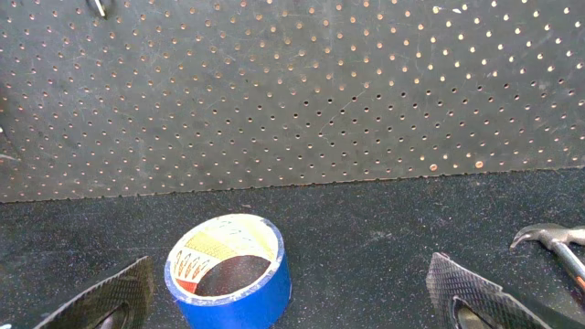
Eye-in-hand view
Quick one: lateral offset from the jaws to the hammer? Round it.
Looks like 9 inches right.

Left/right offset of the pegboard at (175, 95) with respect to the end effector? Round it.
Approximately 5 inches left.

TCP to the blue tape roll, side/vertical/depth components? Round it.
You'd move 1 inch left, 4 inches down and 2 inches forward.

